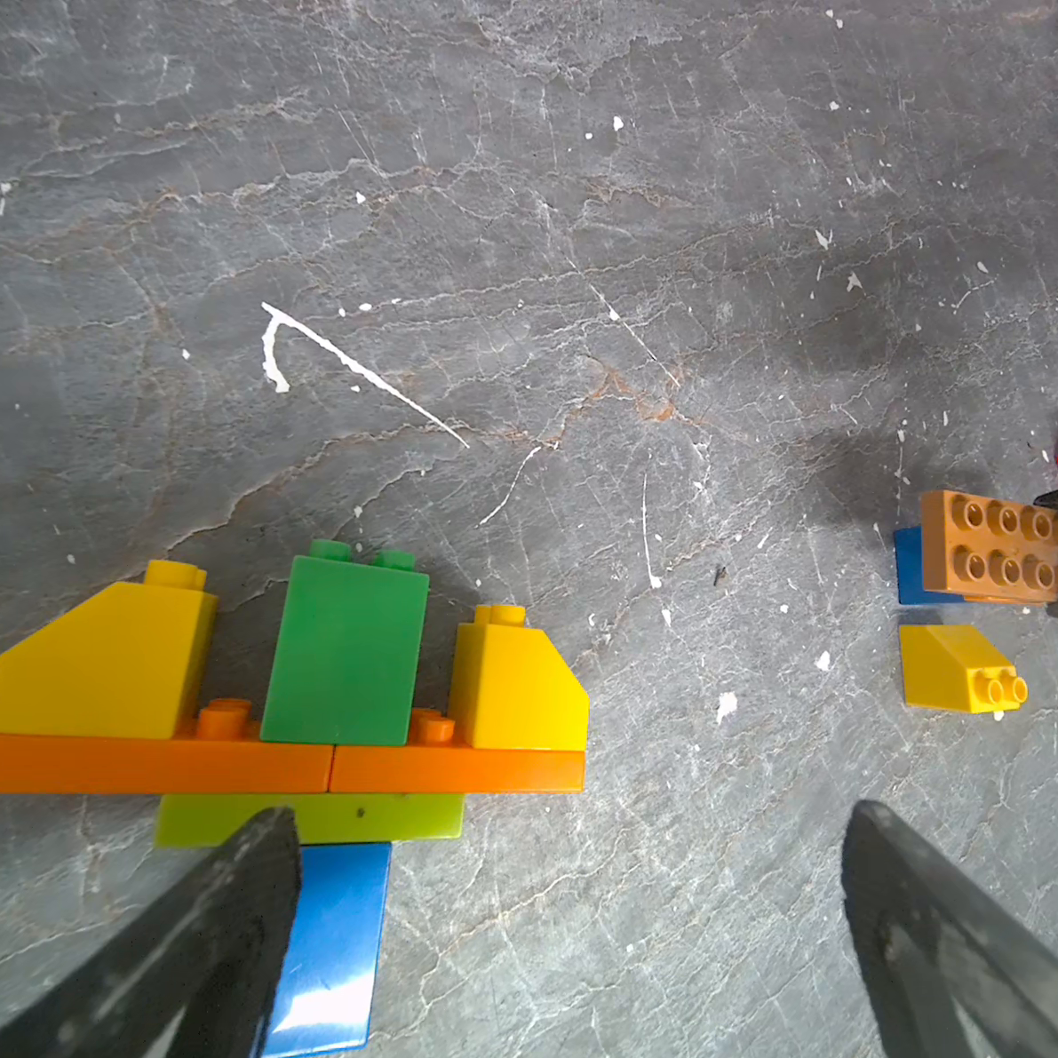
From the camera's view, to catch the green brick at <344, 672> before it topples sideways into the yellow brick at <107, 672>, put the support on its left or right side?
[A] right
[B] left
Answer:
[B] left
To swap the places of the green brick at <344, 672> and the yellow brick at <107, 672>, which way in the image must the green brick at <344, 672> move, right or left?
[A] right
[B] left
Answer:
[B] left
